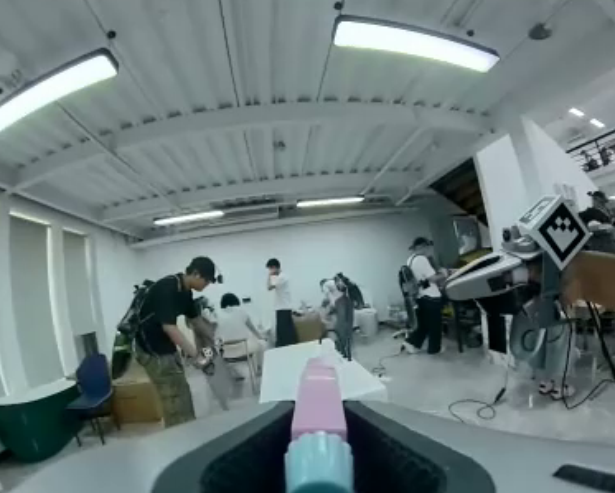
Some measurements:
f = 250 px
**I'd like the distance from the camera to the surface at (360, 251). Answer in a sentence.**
Relative to the camera, the surface at (360, 251) sits at a depth of 5.54 meters.

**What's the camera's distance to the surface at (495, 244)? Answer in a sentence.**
Looking through the camera, the surface at (495, 244) is about 3.09 meters away.

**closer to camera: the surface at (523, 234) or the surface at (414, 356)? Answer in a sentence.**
Between the surface at (523, 234) and the surface at (414, 356), the one more in the foreground is the surface at (523, 234).

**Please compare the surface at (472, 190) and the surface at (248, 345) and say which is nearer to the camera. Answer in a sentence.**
Looking at the surface at (472, 190) and the surface at (248, 345), what sits nearer the lens is the surface at (248, 345).

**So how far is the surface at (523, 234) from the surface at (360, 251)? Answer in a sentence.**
The segment joining the surface at (523, 234) and the surface at (360, 251) has a length of 5.35 meters.

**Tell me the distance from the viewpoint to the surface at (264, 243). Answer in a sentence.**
The depth of the surface at (264, 243) is 5.44 meters.

